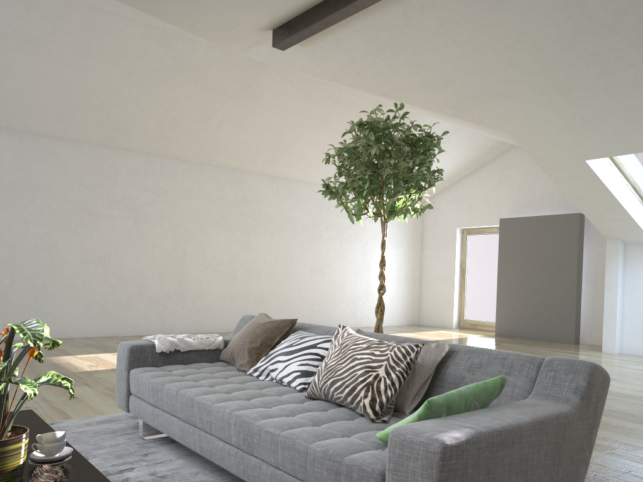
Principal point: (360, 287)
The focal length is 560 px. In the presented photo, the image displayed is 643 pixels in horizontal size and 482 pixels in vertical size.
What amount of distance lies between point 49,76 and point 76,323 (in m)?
3.31

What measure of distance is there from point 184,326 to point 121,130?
3.10 metres

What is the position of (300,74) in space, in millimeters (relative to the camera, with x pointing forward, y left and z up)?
(7375, 789, 2818)

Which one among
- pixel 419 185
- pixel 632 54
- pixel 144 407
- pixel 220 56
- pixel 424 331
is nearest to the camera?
pixel 144 407

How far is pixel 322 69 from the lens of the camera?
259 inches

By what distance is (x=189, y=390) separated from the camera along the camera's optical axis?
8.59ft

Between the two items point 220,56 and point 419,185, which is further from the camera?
point 220,56

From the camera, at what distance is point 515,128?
6482mm

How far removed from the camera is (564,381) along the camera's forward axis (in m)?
2.02

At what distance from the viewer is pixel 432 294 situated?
12.3 metres

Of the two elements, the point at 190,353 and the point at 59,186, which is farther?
the point at 59,186

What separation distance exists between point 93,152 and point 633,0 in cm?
698

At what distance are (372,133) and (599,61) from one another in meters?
3.18

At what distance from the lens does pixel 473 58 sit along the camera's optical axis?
220 inches

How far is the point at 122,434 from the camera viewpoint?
128 inches

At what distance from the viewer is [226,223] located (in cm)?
939

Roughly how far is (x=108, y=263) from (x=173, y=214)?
1260 millimetres

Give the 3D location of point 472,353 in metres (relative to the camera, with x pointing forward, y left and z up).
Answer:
(2.38, -0.48, -0.28)

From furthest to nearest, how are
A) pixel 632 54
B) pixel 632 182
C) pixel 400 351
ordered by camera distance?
pixel 632 182 → pixel 632 54 → pixel 400 351

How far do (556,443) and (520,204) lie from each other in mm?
9444

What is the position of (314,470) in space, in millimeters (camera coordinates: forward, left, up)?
(1834, 149, -603)

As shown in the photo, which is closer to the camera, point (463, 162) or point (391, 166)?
point (391, 166)

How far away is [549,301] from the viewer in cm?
986
